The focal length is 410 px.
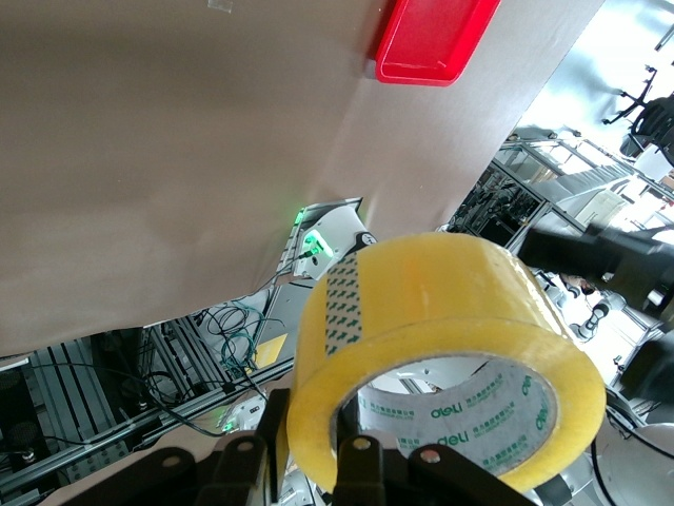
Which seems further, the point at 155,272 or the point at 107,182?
the point at 155,272

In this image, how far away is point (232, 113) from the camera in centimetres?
61.5

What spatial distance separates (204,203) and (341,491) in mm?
684

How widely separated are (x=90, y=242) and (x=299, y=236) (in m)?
0.458

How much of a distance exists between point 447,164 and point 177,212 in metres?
0.815

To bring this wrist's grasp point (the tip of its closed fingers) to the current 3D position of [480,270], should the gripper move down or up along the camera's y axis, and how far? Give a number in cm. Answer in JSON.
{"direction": "up", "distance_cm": 5.8}

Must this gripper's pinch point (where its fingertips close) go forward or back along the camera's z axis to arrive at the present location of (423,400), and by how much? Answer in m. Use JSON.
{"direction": "forward", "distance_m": 0.028}

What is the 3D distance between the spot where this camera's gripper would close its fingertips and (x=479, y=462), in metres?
0.070

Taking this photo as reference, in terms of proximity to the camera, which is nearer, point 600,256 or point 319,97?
point 600,256

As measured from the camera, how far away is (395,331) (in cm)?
11.3

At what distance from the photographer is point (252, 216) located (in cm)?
81.9

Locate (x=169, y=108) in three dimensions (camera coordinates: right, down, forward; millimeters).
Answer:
(-231, -202, 547)

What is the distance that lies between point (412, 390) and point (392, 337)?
0.094 m

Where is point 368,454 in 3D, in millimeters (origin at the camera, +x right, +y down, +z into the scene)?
(8, 54, 112)

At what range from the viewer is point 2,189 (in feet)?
1.598

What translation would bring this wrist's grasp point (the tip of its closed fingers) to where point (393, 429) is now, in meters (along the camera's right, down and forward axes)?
(0.034, 0.015, 0.019)

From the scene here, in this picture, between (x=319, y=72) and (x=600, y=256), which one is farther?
(x=319, y=72)

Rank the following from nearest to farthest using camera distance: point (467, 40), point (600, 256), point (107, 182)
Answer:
point (600, 256) < point (107, 182) < point (467, 40)

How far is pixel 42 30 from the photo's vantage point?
40.7 centimetres

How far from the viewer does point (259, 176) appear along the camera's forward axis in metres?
0.750

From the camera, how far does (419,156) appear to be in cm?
106.8

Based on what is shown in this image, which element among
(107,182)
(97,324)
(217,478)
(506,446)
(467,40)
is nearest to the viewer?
(217,478)

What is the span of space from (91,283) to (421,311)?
0.712 metres

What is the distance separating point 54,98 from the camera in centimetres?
45.4

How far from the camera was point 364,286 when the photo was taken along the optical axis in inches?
5.18

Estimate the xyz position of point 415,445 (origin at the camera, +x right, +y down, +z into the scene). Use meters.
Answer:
(0.033, 0.082, 0.177)

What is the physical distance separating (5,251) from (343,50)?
0.575 m
